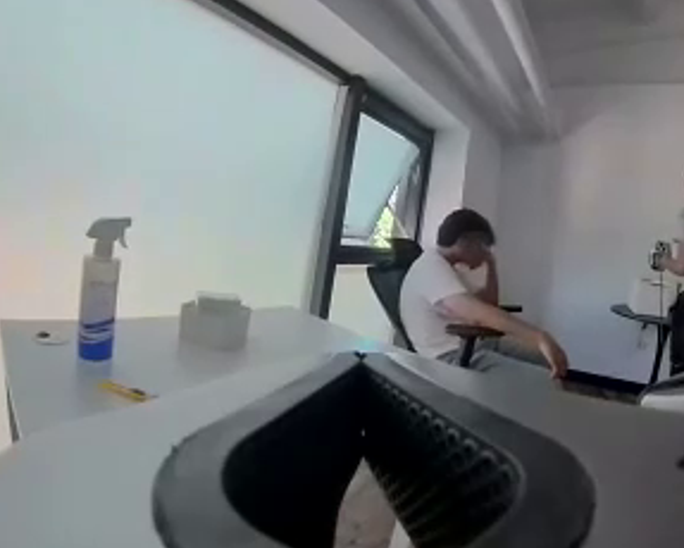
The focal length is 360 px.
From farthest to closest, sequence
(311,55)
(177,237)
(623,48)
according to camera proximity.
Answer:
(623,48)
(311,55)
(177,237)

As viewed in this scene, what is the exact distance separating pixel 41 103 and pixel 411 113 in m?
1.81

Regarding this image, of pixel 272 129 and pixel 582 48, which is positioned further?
pixel 582 48

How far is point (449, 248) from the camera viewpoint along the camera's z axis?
1615mm

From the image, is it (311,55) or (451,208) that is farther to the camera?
(451,208)

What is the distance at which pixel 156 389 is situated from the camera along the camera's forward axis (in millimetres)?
542

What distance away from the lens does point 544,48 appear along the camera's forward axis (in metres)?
2.44

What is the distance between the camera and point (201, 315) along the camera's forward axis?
0.75m

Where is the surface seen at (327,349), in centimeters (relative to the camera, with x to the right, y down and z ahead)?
(-3.4, 17.8, 87.1)

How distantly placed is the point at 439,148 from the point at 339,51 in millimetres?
1089

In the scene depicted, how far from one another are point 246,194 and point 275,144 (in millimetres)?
246

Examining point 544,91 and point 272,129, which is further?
point 544,91

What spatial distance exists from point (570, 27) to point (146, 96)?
10.915 ft

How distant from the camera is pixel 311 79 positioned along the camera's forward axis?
1.44 meters

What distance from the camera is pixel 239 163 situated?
1.29 meters

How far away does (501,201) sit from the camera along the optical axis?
277.4 cm

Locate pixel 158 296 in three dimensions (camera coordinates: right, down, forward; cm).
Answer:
(-61.7, 9.5, 117.9)

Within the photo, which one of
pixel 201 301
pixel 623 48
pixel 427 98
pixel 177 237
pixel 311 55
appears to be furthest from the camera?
pixel 623 48

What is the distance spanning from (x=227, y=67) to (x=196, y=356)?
39.81 inches

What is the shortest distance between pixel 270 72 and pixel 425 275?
3.540 feet

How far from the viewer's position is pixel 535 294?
2682mm

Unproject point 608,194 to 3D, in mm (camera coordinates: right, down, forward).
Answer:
(2035, -515, 2295)

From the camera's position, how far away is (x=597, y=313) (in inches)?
95.37
